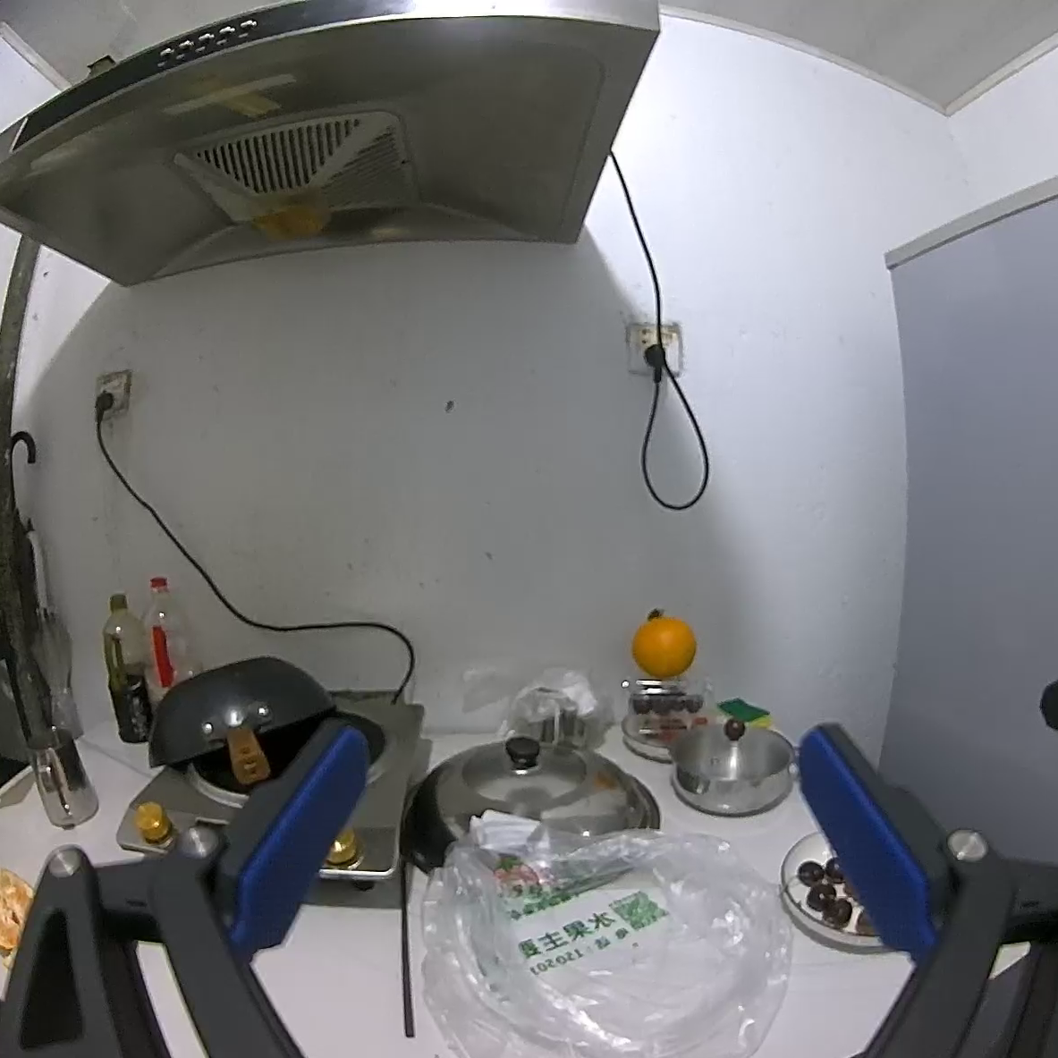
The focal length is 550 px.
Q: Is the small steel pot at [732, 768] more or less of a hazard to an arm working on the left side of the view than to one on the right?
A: less
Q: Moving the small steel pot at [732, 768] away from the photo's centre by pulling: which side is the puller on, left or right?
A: right
